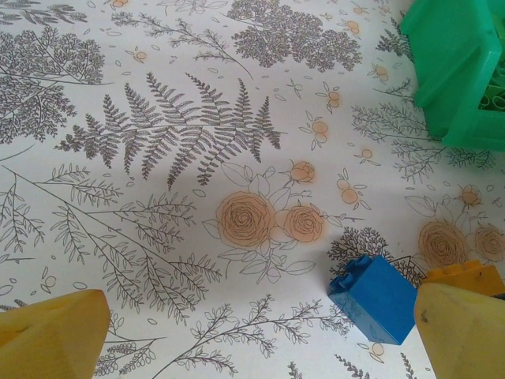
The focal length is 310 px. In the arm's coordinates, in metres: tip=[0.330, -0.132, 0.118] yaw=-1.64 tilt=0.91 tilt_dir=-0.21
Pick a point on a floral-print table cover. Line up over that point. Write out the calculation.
Floral-print table cover: at (206, 153)
Where the gripper would land: (230, 318)
Error right in the picture ≈ -0.021 m
Error up in the picture ≈ 0.111 m
Picture right, in the arm's axes = (cos(yaw), sin(yaw)) = (cos(-1.64), sin(-1.64)) = (-0.069, -0.998)
Picture up, in the arm's axes = (-sin(yaw), cos(yaw)) = (0.998, -0.069)
Move = error right × picture right + error up × picture up = -0.021 × (-0.069, -0.998) + 0.111 × (0.998, -0.069) = (0.112, 0.013) m
Target = tip + move = (0.330, -0.132) + (0.112, 0.013) = (0.442, -0.119) m
Distance to move = √(0.112² + 0.013²) = 0.113 m
Lined up before the move (within 0.02 m)? 0.113 ≥ 0.02, so no
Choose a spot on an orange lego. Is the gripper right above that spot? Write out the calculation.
Orange lego: at (472, 276)
Where the gripper would land: (230, 318)
Error right in the picture ≈ 0.141 m
Error up in the picture ≈ 0.021 m
Picture right, in the arm's axes = (cos(yaw), sin(yaw)) = (cos(-1.64), sin(-1.64)) = (-0.069, -0.998)
Picture up, in the arm's axes = (-sin(yaw), cos(yaw)) = (0.998, -0.069)
Move = error right × picture right + error up × picture up = 0.141 × (-0.069, -0.998) + 0.021 × (0.998, -0.069) = (0.011, -0.142) m
Target = tip + move = (0.330, -0.132) + (0.011, -0.142) = (0.341, -0.274) m
Distance to move = √(0.011² + (-0.142)²) = 0.142 m
Lined up (within 0.02 m)? 0.142 ≥ 0.02, so no
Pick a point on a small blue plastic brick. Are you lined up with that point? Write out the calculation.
Small blue plastic brick: at (372, 294)
Where the gripper would land: (230, 318)
Error right in the picture ≈ 0.077 m
Error up in the picture ≈ 0.011 m
Picture right, in the arm's axes = (cos(yaw), sin(yaw)) = (cos(-1.64), sin(-1.64)) = (-0.069, -0.998)
Picture up, in the arm's axes = (-sin(yaw), cos(yaw)) = (0.998, -0.069)
Move = error right × picture right + error up × picture up = 0.077 × (-0.069, -0.998) + 0.011 × (0.998, -0.069) = (0.006, -0.078) m
Target = tip + move = (0.330, -0.132) + (0.006, -0.078) = (0.336, -0.210) m
Distance to move = √(0.006² + (-0.078)²) = 0.078 m
Lined up (within 0.02 m)? 0.078 ≥ 0.02, so no
